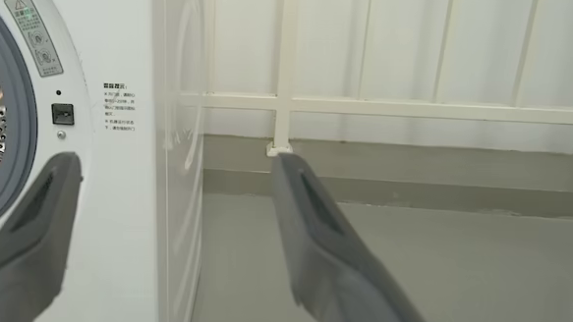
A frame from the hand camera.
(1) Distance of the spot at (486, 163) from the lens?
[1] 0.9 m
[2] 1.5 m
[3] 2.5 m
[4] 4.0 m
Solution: 2
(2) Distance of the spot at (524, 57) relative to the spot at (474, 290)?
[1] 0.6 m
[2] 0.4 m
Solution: 1
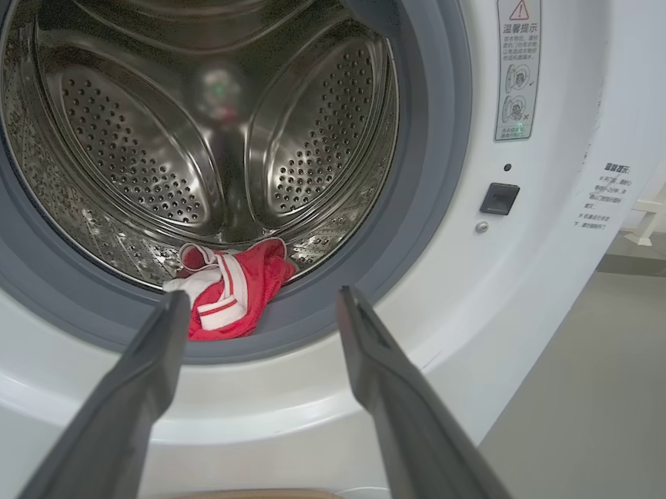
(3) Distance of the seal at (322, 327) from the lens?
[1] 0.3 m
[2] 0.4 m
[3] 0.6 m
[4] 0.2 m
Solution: 1
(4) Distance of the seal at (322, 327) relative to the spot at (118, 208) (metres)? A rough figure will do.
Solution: 0.4 m
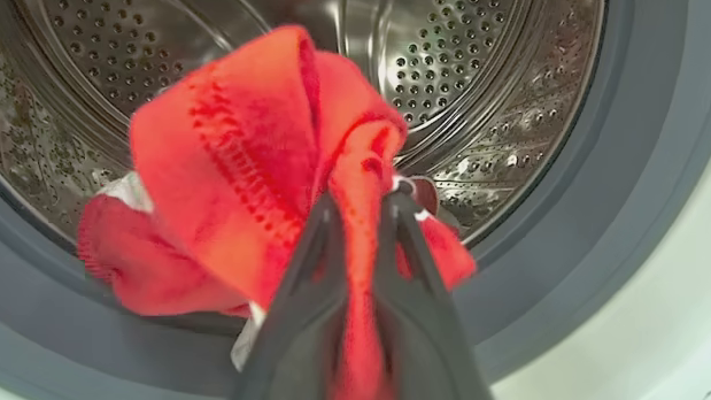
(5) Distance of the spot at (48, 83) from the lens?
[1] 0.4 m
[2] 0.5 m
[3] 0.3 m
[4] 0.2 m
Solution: 2
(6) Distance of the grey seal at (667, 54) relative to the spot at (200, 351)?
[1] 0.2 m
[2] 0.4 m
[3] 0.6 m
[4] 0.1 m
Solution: 1
